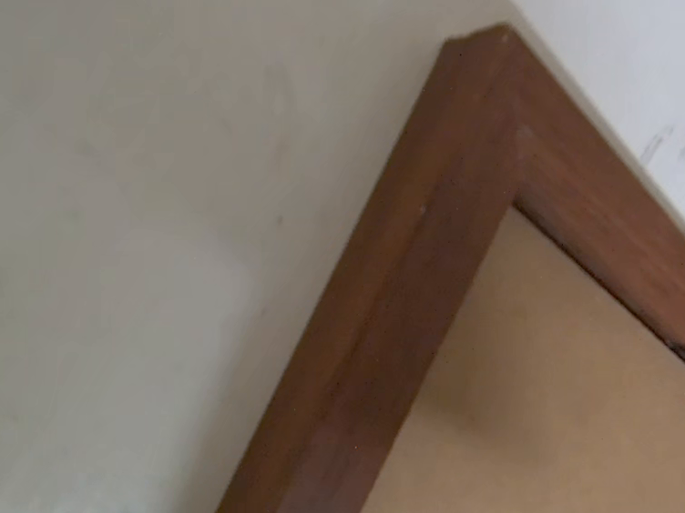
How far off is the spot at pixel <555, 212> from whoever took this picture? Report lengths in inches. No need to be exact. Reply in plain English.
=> Approximately 4 in.
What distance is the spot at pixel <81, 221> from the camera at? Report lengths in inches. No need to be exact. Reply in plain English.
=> 3 in or so.
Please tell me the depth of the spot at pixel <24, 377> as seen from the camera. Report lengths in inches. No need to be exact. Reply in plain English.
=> I'd say 3 in.
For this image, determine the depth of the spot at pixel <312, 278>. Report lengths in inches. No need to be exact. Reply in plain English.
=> 4 in from the camera.
